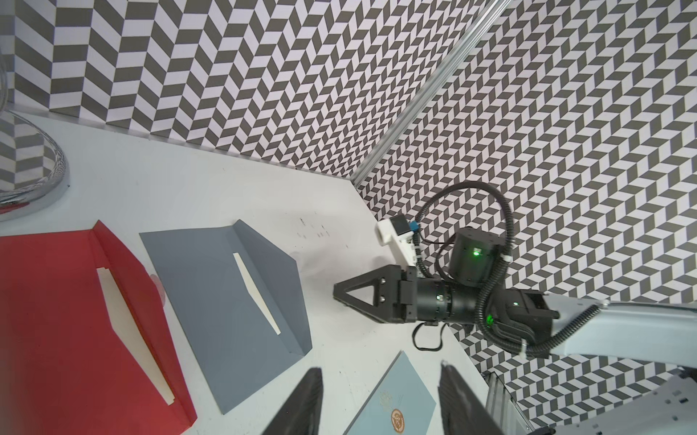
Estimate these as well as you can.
If a robot mixed up left and right and fetched what it thought was the left one of the sealed light blue envelope near <396, 400> and the grey envelope near <226, 301> in this image, which would it bring, the grey envelope near <226, 301> or the sealed light blue envelope near <396, 400>?
Answer: The sealed light blue envelope.
To make the grey envelope near <226, 301> bump the sealed light blue envelope near <396, 400> by a sideways shove, should the shove go leftward or rightward, as the camera sees it?
Answer: Rightward.
